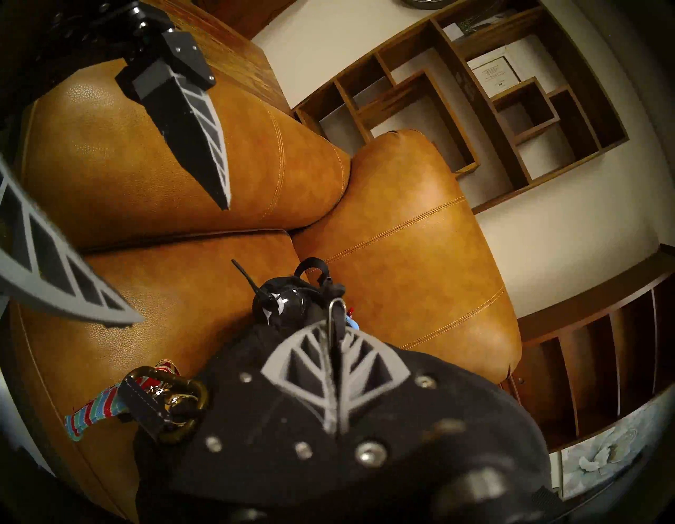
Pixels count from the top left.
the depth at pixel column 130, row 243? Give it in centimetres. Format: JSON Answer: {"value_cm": 30.5}
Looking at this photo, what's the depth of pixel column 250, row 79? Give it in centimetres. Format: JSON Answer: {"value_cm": 91.5}
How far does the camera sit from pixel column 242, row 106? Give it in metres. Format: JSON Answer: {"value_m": 0.364}
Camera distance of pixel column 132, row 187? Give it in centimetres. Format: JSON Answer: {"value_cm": 23.5}
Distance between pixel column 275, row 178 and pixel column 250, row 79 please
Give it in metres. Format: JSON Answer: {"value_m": 0.762}
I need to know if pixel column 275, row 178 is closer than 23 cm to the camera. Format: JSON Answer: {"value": false}
